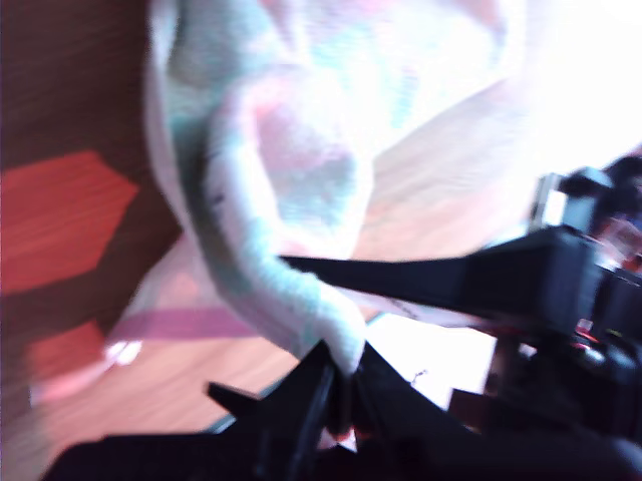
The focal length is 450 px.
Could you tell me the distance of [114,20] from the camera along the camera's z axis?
7.12 inches

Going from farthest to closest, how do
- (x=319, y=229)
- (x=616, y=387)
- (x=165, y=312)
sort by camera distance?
(x=319, y=229), (x=165, y=312), (x=616, y=387)

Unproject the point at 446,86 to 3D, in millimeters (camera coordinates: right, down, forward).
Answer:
(82, -110, 313)

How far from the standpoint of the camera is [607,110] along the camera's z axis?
48.1 cm

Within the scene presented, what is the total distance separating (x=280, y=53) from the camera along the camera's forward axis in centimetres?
22.5

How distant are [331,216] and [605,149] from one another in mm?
404

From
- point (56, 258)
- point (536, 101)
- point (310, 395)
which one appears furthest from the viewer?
point (536, 101)

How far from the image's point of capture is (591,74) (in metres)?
0.430

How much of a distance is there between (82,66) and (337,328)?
151mm

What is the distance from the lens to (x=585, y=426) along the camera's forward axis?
0.123m

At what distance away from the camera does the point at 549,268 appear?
0.396ft

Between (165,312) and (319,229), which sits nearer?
(165,312)

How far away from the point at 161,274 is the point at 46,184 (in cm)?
6.8

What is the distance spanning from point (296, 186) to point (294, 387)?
0.562ft

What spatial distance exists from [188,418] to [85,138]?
0.596ft

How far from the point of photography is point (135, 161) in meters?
0.207

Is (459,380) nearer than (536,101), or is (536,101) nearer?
(536,101)

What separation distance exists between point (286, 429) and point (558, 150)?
0.455 meters

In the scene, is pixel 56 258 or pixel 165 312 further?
pixel 165 312

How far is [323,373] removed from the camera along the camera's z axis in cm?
10.2

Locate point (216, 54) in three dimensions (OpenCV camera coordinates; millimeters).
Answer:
(-50, -86, 205)

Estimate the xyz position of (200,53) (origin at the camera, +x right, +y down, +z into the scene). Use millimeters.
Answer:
(-56, -85, 201)

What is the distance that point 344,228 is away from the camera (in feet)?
0.943
